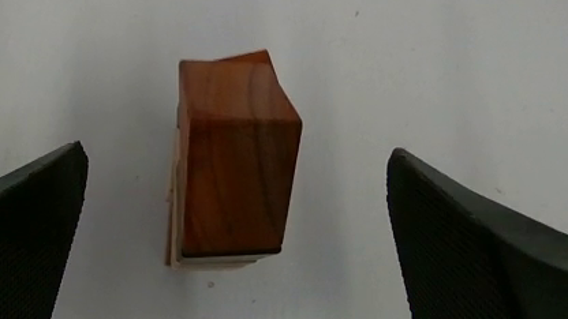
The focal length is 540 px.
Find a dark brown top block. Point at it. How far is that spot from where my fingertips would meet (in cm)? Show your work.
Where the fingertips would meet: pixel (233, 158), depth ≈ 14.9 cm
Dark brown top block: pixel (239, 124), depth ≈ 16.3 cm
Ahead = object depth − fingertip depth = 16.3 − 14.9 = 1.4 cm
Right of the fingertips ≈ 0.1 cm
Down from the fingertips ≈ -0.9 cm
Distance = √(ahead² + right² + down²) = √(1.4² + 0.1² + (-0.9)²) = 1.7 cm
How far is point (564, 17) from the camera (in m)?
0.378
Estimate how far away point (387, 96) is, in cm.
32.2
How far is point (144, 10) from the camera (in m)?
0.305
